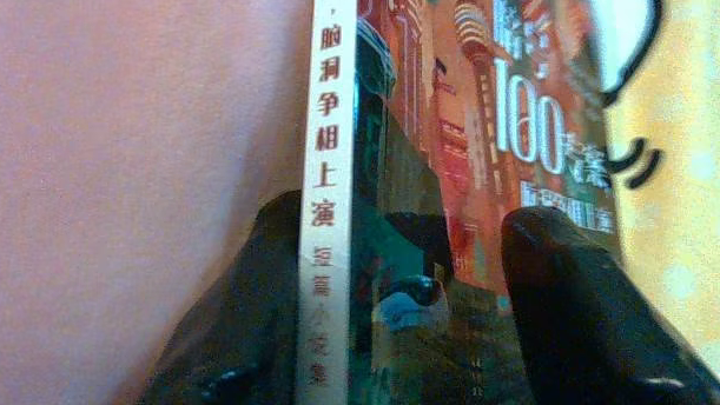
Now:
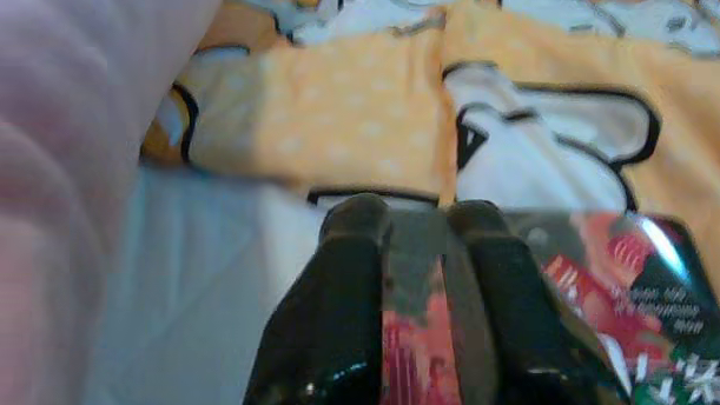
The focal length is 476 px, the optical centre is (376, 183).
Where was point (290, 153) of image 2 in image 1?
out of view
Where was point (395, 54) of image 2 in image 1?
out of view
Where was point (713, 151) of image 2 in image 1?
out of view
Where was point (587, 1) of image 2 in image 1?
out of view
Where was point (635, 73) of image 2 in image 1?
out of view
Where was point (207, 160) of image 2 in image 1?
out of view
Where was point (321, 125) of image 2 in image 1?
out of view
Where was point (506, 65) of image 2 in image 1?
out of view
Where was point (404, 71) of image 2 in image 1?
out of view
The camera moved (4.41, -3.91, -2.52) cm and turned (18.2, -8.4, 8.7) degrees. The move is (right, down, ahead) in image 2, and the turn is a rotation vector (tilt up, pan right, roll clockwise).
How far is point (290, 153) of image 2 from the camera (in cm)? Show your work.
Match in image 1: out of view, so can't triangulate
Depth ≈ 24.4 cm
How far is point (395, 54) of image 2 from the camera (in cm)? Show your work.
Match in image 1: out of view, so can't triangulate
Depth ≈ 31.5 cm
